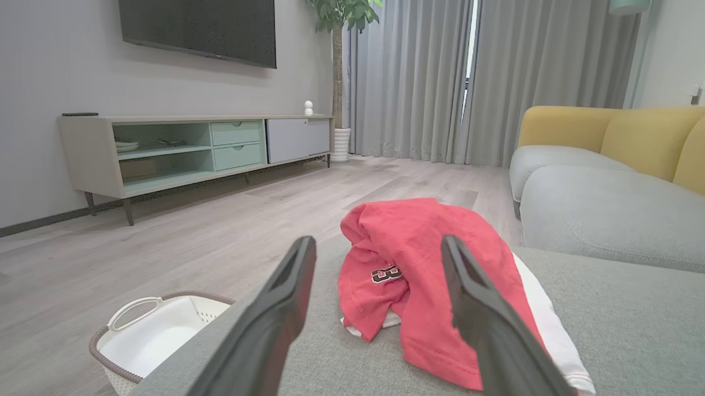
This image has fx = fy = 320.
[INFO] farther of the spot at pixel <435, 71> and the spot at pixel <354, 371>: spot at pixel <435, 71>
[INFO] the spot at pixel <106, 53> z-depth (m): 1.7
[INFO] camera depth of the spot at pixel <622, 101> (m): 2.9
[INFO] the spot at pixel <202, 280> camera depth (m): 1.1
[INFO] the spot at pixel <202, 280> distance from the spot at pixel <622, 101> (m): 3.8
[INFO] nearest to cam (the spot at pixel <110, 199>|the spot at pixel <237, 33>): spot at pixel <110, 199>
